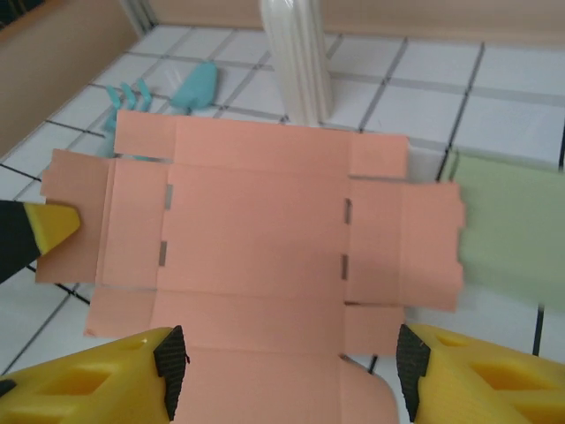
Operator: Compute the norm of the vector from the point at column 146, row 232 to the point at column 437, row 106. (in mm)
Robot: approximately 347 mm
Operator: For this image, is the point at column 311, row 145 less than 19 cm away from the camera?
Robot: no
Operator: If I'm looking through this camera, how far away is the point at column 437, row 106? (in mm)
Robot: approximately 406 mm
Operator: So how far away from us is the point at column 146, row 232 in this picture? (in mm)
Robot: approximately 270 mm
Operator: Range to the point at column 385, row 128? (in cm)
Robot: approximately 40.3 cm
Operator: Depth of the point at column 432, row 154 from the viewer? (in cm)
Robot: approximately 36.7 cm
